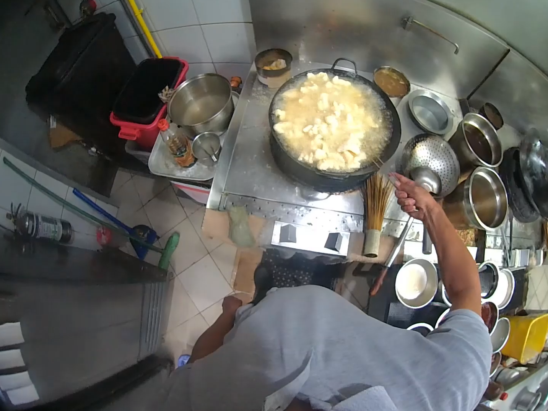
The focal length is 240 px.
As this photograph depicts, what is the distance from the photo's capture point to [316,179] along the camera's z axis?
0.842 m

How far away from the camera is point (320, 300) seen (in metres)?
0.414

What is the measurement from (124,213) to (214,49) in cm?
126.1

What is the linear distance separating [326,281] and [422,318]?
0.731 m

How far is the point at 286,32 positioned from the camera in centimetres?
92.4

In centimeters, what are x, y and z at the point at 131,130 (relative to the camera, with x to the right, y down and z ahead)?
(-67.5, -33.5, 90.8)

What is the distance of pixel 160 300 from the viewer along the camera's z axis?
1.231 m

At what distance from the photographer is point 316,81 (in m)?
0.742

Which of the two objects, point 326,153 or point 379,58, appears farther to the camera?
point 379,58

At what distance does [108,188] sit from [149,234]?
516mm

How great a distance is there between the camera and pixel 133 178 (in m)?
1.603

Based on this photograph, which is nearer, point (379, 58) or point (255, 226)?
point (255, 226)

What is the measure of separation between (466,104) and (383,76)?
1.771 feet

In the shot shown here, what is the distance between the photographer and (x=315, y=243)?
74.5cm

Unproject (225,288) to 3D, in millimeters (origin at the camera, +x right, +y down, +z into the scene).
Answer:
(-315, 532, 1413)

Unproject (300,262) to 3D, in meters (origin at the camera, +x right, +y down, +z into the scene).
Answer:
(0.161, 0.354, 1.414)

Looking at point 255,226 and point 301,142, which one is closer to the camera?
point 301,142

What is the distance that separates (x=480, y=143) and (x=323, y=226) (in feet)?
2.529

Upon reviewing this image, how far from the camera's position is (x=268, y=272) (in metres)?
1.422

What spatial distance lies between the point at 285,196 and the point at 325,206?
0.493 ft

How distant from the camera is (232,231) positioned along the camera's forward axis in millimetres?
744
